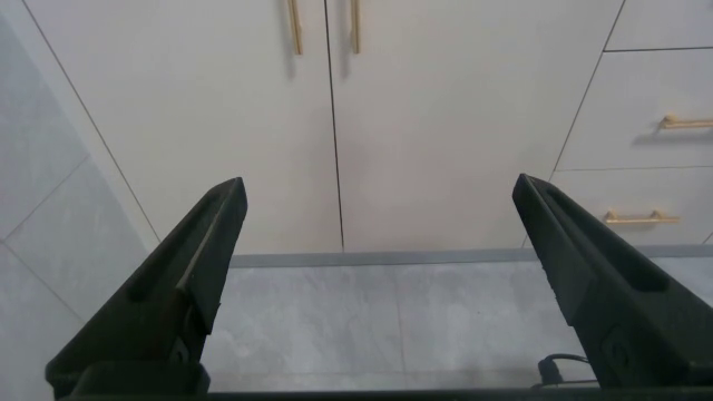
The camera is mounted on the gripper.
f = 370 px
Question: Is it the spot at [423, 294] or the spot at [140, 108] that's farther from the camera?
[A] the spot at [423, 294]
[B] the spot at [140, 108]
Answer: [A]

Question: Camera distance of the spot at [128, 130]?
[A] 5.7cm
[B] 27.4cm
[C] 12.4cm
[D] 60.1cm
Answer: [D]

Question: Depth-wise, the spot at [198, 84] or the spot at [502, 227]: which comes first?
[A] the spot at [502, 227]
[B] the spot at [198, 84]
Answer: [B]

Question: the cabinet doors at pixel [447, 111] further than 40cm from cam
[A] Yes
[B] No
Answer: [A]

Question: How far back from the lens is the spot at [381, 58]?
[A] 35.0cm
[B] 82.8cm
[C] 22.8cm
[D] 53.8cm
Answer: [D]

